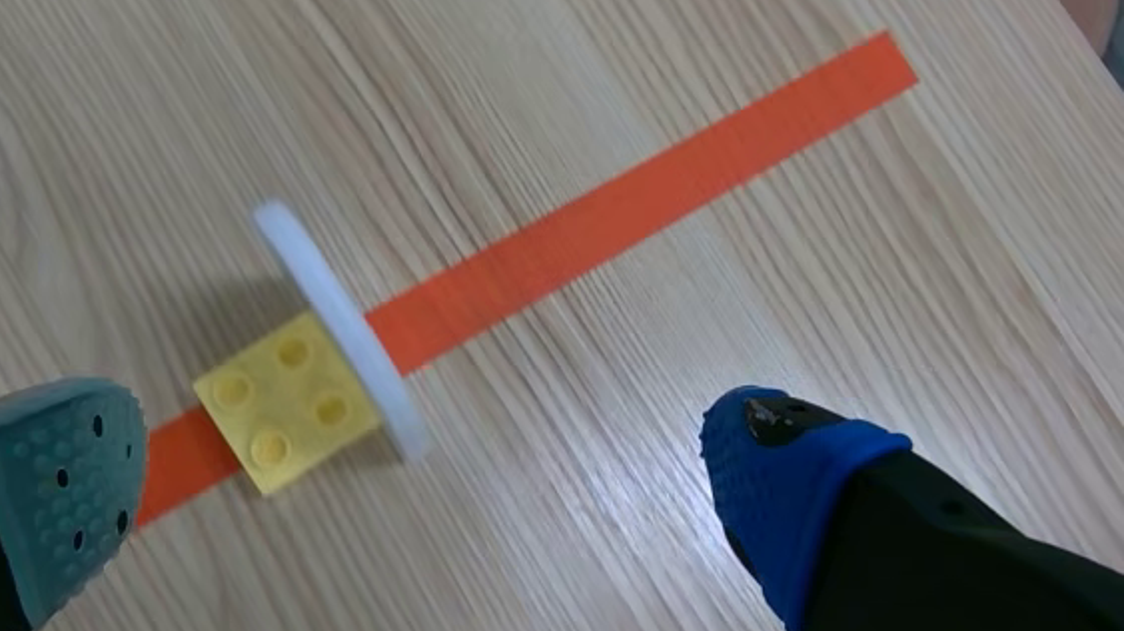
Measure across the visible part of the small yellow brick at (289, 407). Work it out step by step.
Real size ≈ 3.2 cm
Edge pixels: (251, 345), (323, 460)
Size in pixels = sqrt((323 - 251)^2 + (460 - 345)^2) = 136 px
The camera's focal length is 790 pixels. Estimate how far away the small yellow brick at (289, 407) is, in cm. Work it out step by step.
Distance from the camera = focal length * real size / size in pixels = 790 * 3.2 / 136 = 18.6 cm
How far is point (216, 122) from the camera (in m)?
0.214
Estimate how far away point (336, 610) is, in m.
0.199
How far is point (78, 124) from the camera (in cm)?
20.9
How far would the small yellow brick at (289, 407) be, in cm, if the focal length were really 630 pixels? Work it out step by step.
Distance from the camera = focal length * real size / size in pixels = 630 * 3.2 / 136 = 14.8 cm
